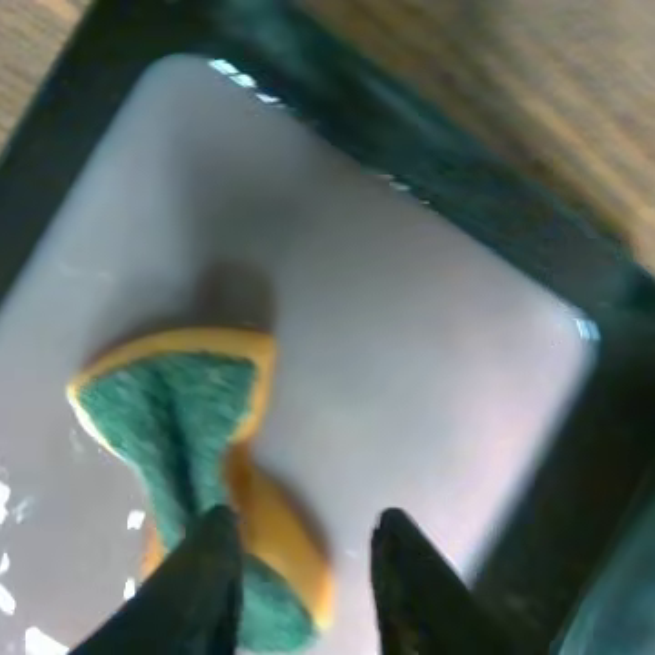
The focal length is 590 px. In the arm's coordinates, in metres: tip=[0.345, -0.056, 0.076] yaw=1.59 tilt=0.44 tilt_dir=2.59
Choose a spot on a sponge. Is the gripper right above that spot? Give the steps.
Sponge: at (182, 410)
Spot straight below the gripper: (238, 427)
Gap right in the picture ≈ -0.015 m
Gap up in the picture ≈ 0.005 m
Picture right, in the arm's axes = (cos(yaw), sin(yaw)) = (cos(1.59), sin(1.59)) = (-0.019, 1.000)
Picture up, in the arm's axes = (-sin(yaw), cos(yaw)) = (-1.000, -0.019)
Move = gap right × picture right + gap up × picture up = -0.015 × (-0.019, 1.000) + 0.005 × (-1.000, -0.019) = (-0.005, -0.015) m
New position = tip + move = (0.345, -0.056) + (-0.005, -0.015) = (0.340, -0.071) m
Length of the move = √((-0.005)² + (-0.015)²) = 0.016 m
Lined up (within 0.02 m)? 0.016 < 0.02, so yes
